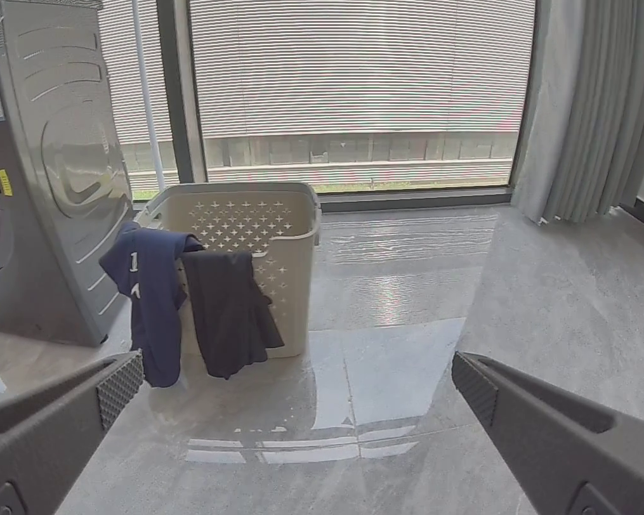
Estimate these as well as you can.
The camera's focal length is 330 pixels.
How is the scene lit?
Daylight comes in through the large window and reflects off the shiny floor.
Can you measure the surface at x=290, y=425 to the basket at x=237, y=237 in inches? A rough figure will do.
18
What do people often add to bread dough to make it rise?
Yeast
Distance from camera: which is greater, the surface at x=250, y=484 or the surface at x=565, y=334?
surface at x=565, y=334
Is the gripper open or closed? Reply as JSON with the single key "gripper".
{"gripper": "open"}
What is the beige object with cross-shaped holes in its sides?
A laundry basket
